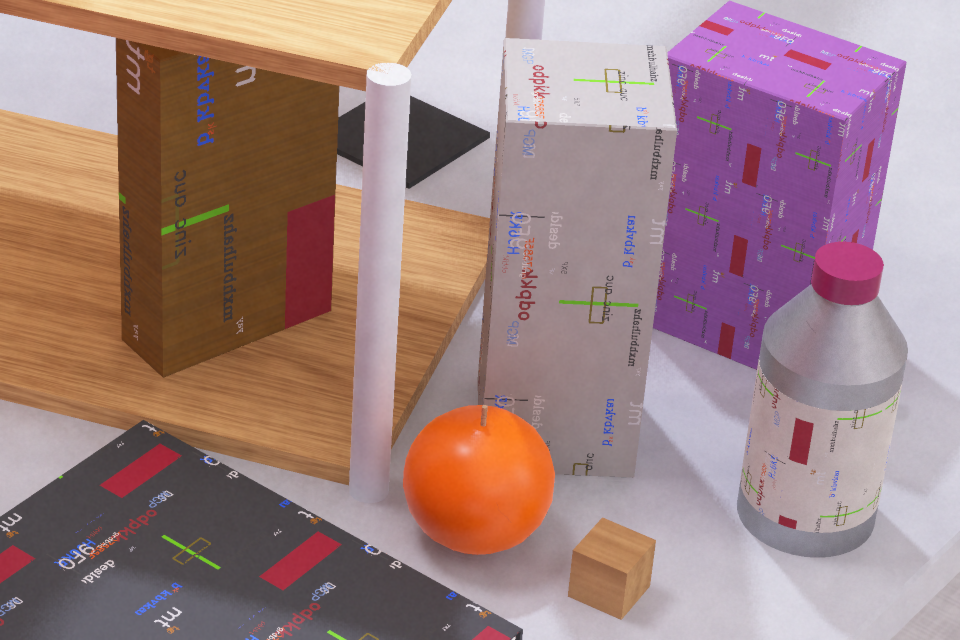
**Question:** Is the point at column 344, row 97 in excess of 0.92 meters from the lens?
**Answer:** yep

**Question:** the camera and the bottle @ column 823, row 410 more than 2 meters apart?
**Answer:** nope

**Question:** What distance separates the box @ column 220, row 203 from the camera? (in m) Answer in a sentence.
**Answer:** From where the picture was taken, the box @ column 220, row 203 is about 1.24 meters away.

